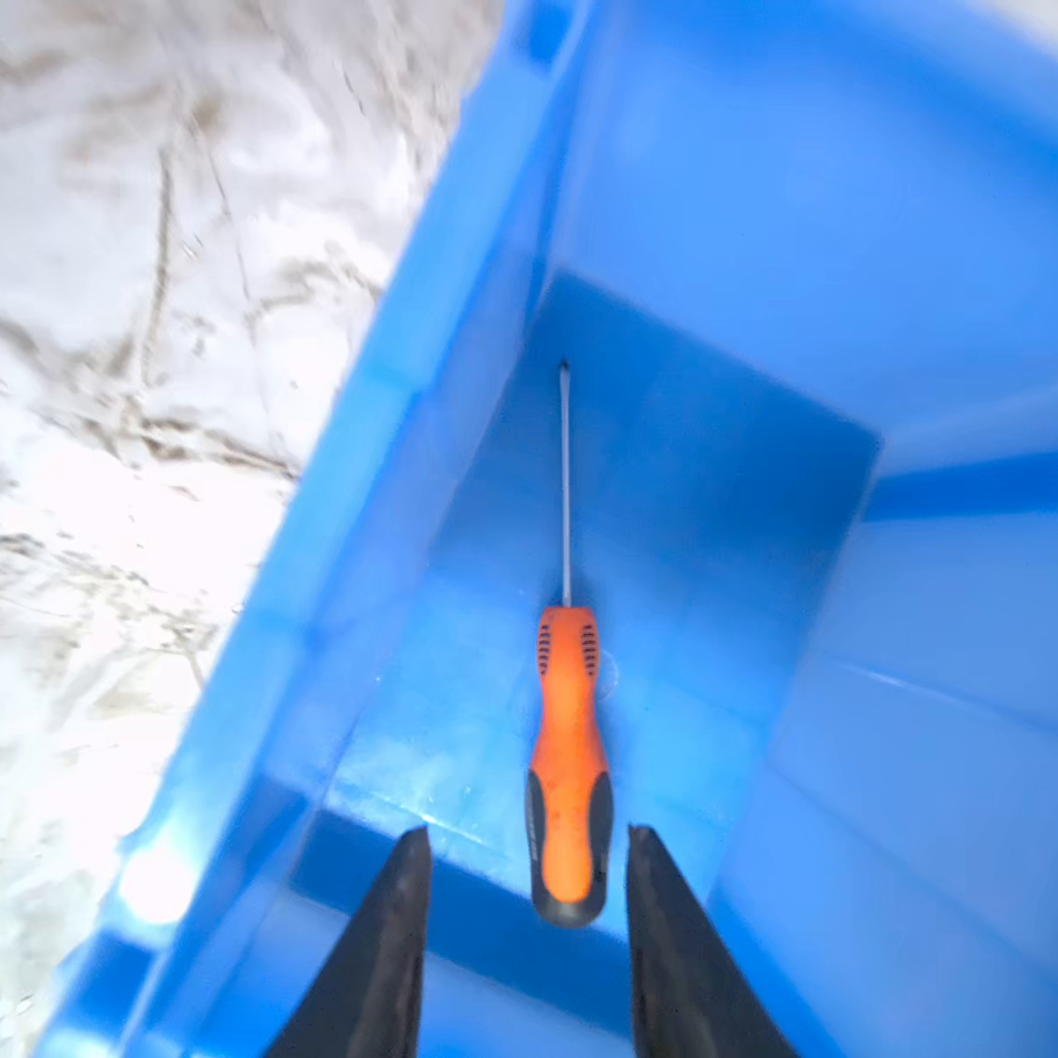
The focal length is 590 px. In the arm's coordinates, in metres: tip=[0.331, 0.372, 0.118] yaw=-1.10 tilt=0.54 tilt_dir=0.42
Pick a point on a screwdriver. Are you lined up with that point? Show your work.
Screwdriver: pixel (569, 791)
Where the gripper would land: (512, 716)
Gap right in the image: about 0.016 m
Gap up in the image: about -0.016 m
Image right, in the arm's axes = (cos(yaw), sin(yaw)) = (cos(-1.10), sin(-1.10)) = (0.454, -0.891)
Image up, in the arm's axes = (-sin(yaw), cos(yaw)) = (0.891, 0.454)
Move = gap right * image right + gap up * image up = 0.016 * (0.454, -0.891) + (-0.016) * (0.891, 0.454) = (-0.007, -0.022) m
Goal = tip + move = (0.331, 0.372) + (-0.007, -0.022) = (0.324, 0.350) m
Distance to move = sqrt((-0.007)^2 + (-0.022)^2) = 0.023 m
Lined up (within 0.02 m)? 0.023 >= 0.02, so no
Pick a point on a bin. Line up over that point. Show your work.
Bin: pixel (979, 387)
Where the gripper would land: (512, 716)
Gap right in the image: about 0.120 m
Gap up in the image: about 0.087 m
Image right, in the arm's axes = (cos(yaw), sin(yaw)) = (cos(-1.10), sin(-1.10)) = (0.454, -0.891)
Image up, in the arm's axes = (-sin(yaw), cos(yaw)) = (0.891, 0.454)
Move = gap right * image right + gap up * image up = 0.120 * (0.454, -0.891) + 0.087 * (0.891, 0.454) = (0.132, -0.067) m
Goal = tip + move = (0.331, 0.372) + (0.132, -0.067) = (0.463, 0.305) m
Distance to move = sqrt(0.132^2 + (-0.067)^2) = 0.148 m
Lined up before the move (within 0.02 m)? 0.148 >= 0.02, so no
